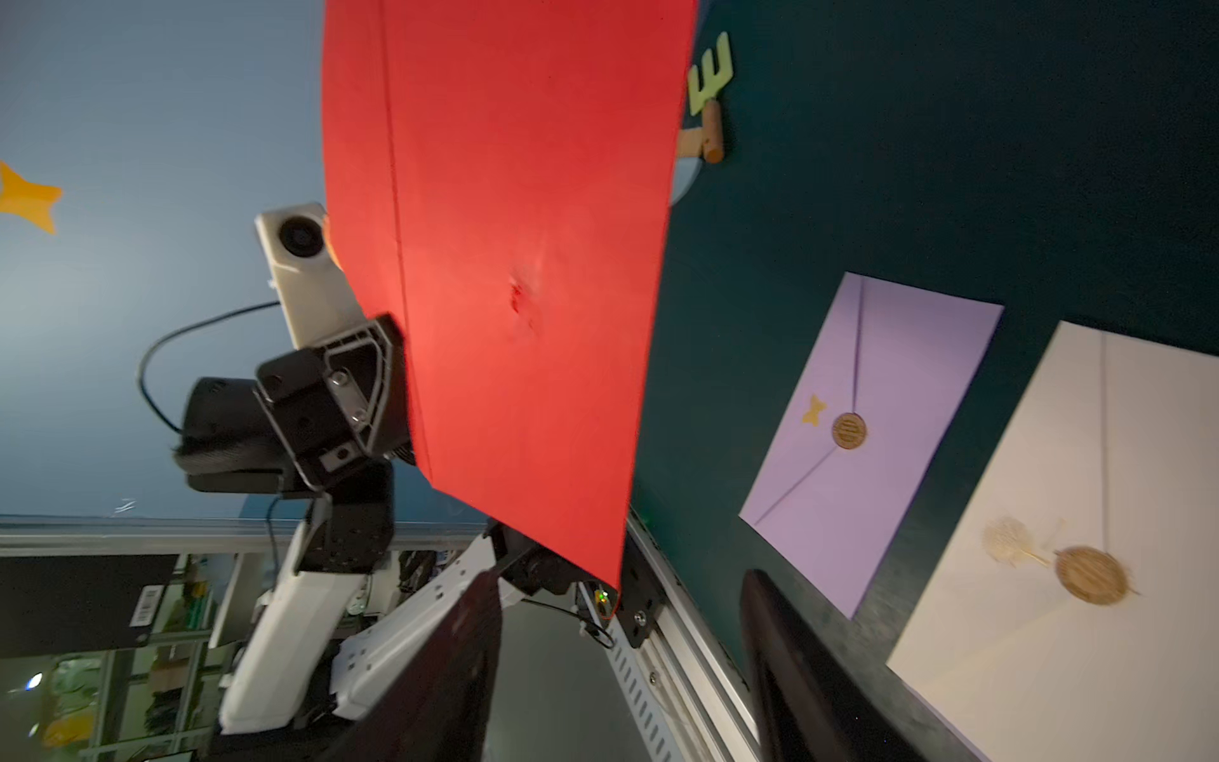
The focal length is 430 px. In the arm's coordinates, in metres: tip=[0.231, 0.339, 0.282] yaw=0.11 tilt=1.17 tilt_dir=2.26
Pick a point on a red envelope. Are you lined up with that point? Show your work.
Red envelope: pixel (522, 265)
Spot straight below the gripper: (989, 577)
Gap right in the image ≈ -0.017 m
Gap up in the image ≈ 0.084 m
Image right, in the arm's axes = (cos(yaw), sin(yaw)) = (cos(0.11), sin(0.11)) = (0.994, 0.110)
Image up, in the arm's axes = (-sin(yaw), cos(yaw)) = (-0.110, 0.994)
Move = gap right · image right + gap up · image up = -0.017 · (0.994, 0.110) + 0.084 · (-0.110, 0.994) = (-0.026, 0.082) m
Target = tip + move = (0.231, 0.339) + (-0.026, 0.082) = (0.205, 0.421) m
Length of the move = √((-0.026)² + 0.082²) = 0.086 m
Lined up (within 0.02 m)? 0.086 ≥ 0.02, so no
